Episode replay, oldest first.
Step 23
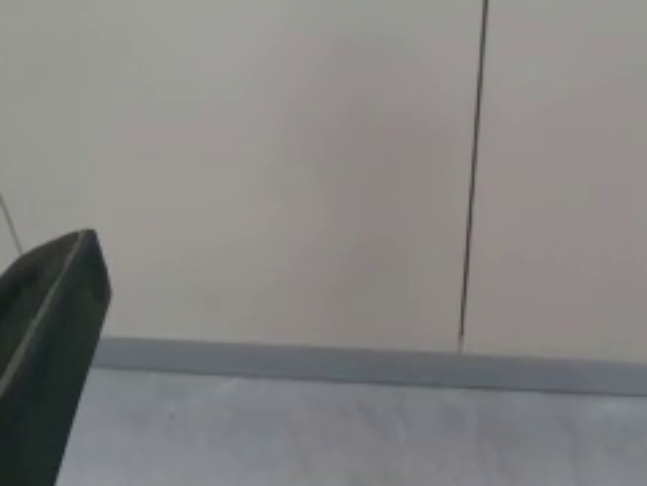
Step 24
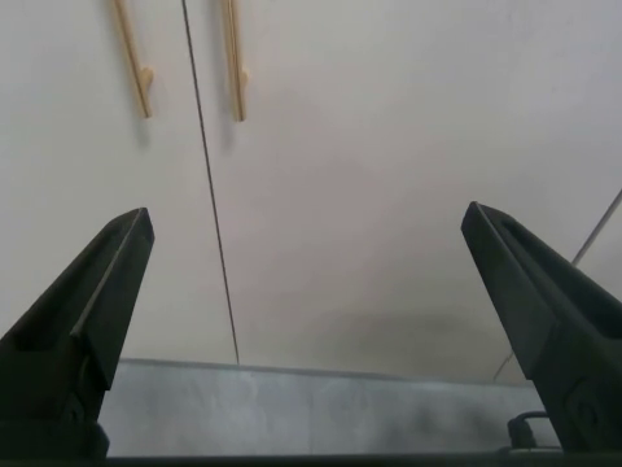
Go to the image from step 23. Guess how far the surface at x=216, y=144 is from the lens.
Somewhere near 0.723m.

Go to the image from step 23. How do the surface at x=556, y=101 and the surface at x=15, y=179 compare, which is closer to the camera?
the surface at x=556, y=101

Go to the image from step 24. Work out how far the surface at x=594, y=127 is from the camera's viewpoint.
Depth: 0.359m.

